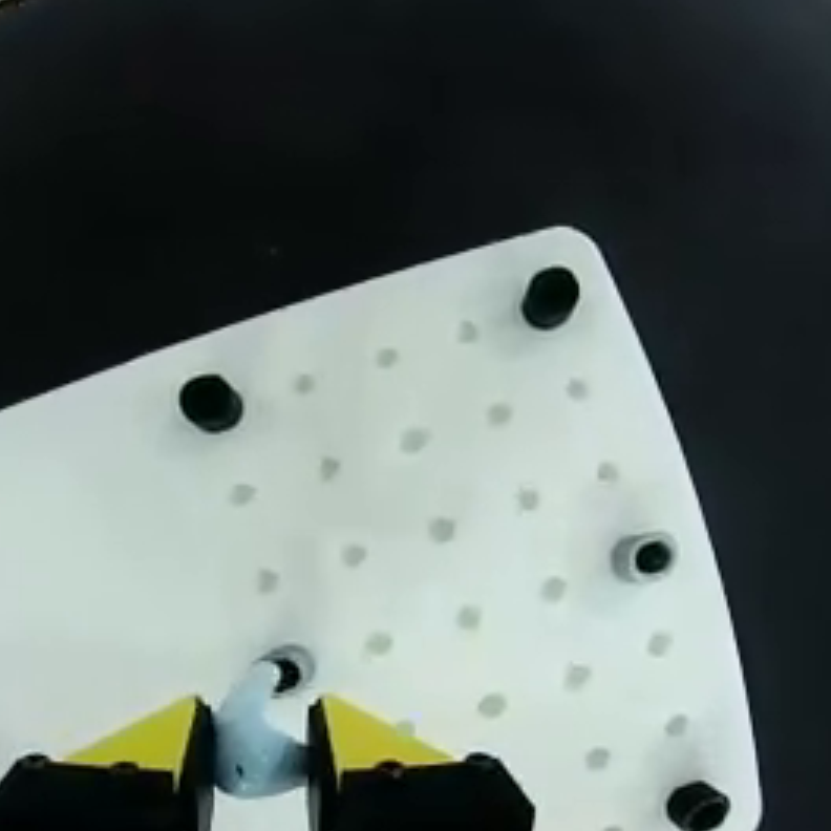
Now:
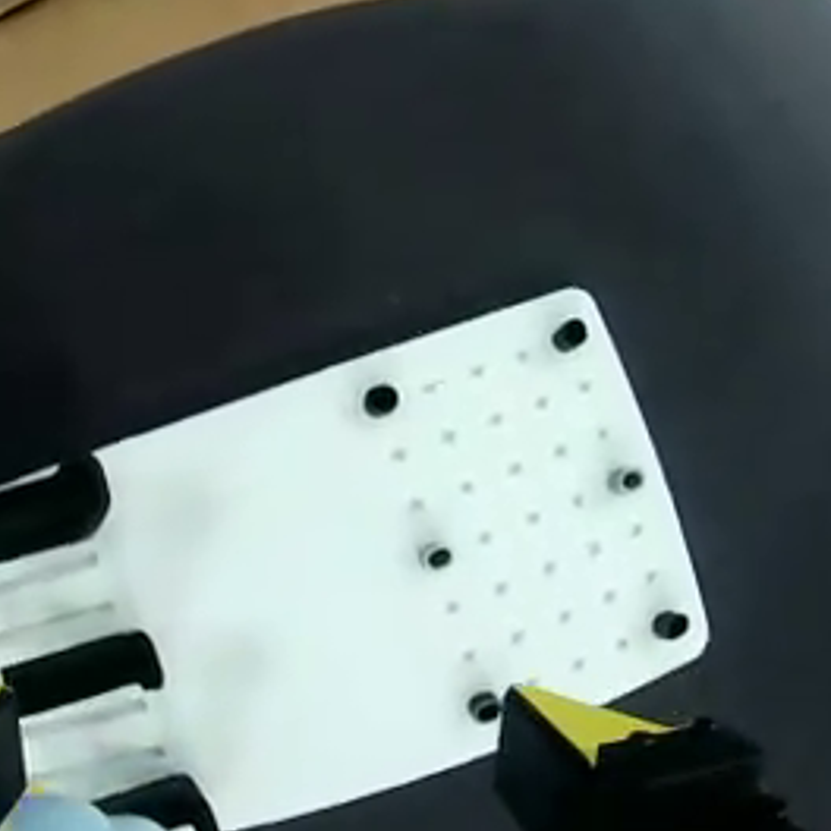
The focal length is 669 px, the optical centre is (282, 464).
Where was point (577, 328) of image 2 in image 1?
[564, 285]
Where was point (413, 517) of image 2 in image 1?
[260, 600]
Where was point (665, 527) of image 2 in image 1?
[710, 638]
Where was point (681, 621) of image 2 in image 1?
[719, 801]
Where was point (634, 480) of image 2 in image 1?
[657, 556]
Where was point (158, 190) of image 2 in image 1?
[0, 133]
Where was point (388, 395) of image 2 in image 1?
[223, 393]
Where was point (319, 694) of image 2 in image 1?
out of view
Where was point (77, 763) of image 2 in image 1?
out of view
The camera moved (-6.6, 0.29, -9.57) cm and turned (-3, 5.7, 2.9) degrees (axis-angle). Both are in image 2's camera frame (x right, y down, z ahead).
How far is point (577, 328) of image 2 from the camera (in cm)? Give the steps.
Match in image 1: (564, 285)
Lens distortion: too large to triangulate
Depth ≈ 23.0 cm
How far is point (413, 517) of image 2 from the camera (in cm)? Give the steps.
Match in image 1: (260, 600)
Lens distortion: small
With the camera's turn undone = (260, 600) rotated by (3, -5.7, -2.9) degrees = (200, 567)
Disparity in x = 200 - 413 = -213 px
Pixels from centre = 200 - 282 = -82 px
Depth = (focal length × move right - pixels from centre × move ahead) / disparity = (669 × (-6.6) - (-82) × (-9.57)) / (-213) = (-4415.4 - 784.74) / (-213) = -5200.14 / (-213) = 24.4 cm
